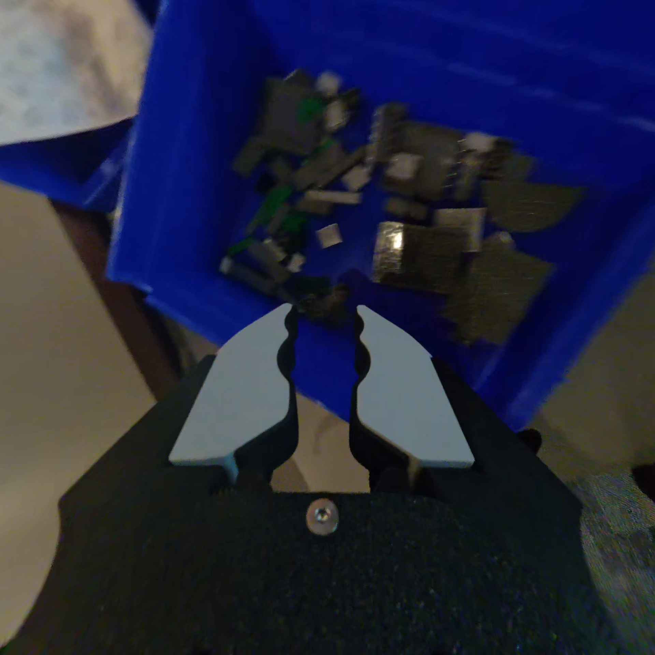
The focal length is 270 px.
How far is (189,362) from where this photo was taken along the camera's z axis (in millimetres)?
294

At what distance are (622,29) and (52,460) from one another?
54.8 cm

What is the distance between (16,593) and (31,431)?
0.28 m

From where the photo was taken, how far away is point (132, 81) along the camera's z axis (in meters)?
0.23

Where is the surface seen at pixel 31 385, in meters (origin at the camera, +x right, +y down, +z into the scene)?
(-0.317, 0.062, 0.294)

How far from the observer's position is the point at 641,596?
0.85 meters

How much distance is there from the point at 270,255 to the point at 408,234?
0.12 m

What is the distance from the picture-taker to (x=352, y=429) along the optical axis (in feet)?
0.25

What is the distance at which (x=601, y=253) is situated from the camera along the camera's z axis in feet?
0.55

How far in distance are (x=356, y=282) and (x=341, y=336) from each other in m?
0.05

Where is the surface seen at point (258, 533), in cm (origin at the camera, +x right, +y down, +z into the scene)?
(-1.2, 3.5, 4.7)

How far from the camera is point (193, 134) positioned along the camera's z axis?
0.630 feet

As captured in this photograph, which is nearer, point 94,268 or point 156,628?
point 156,628

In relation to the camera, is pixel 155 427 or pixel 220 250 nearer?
pixel 155 427

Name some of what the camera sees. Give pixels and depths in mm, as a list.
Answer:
- blue bin [198, 198]: 218 mm

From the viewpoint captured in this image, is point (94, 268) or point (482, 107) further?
point (94, 268)

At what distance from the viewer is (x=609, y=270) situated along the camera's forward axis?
15.7 centimetres

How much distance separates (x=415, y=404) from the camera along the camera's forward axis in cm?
7.6
